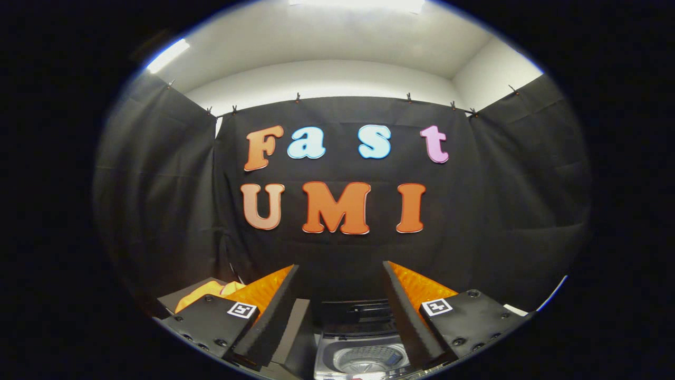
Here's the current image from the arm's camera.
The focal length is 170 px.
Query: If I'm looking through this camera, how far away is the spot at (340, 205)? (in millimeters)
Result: 957 mm from the camera.
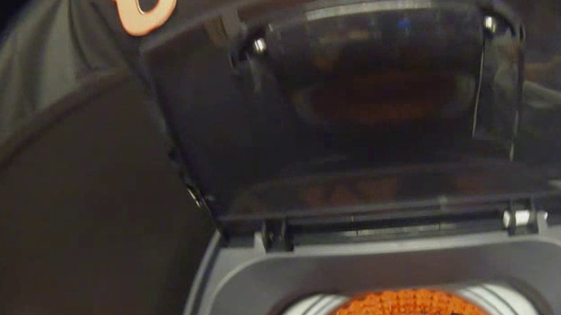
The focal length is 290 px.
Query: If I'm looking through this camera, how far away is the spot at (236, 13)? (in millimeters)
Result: 236 mm from the camera.
